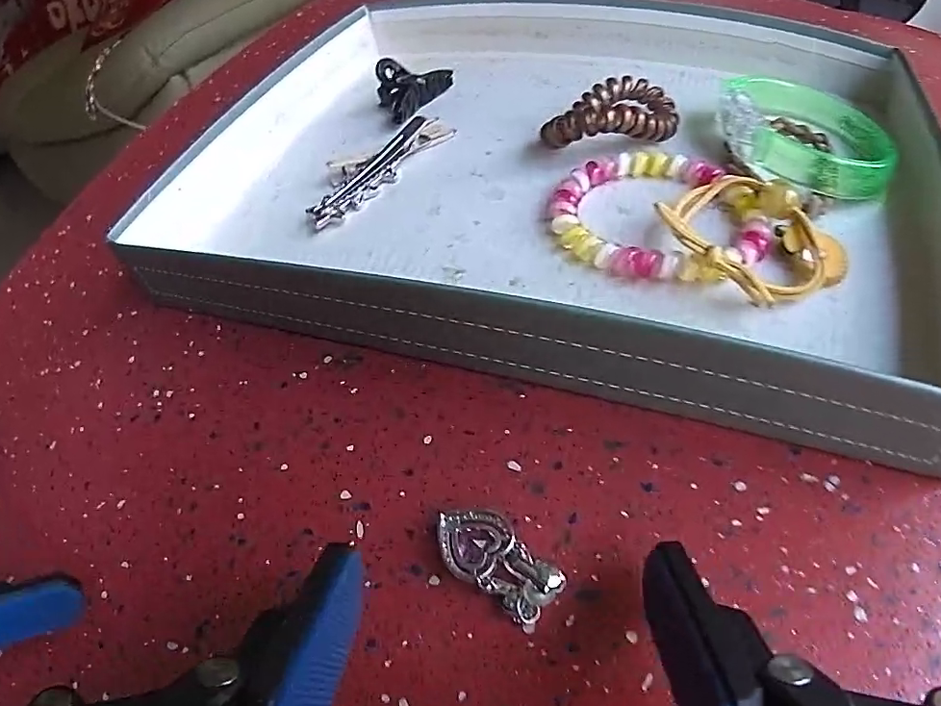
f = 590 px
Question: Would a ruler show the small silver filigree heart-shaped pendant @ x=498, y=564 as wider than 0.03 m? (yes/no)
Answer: no

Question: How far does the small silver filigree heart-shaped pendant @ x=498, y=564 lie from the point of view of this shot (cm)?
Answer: around 13.3 cm

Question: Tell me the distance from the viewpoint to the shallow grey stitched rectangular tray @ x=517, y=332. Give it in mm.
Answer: around 144 mm

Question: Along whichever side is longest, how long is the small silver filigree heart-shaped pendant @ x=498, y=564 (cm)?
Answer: around 3.4 cm

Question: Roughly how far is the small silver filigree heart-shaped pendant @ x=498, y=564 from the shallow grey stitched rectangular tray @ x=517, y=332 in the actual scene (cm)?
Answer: around 5.6 cm

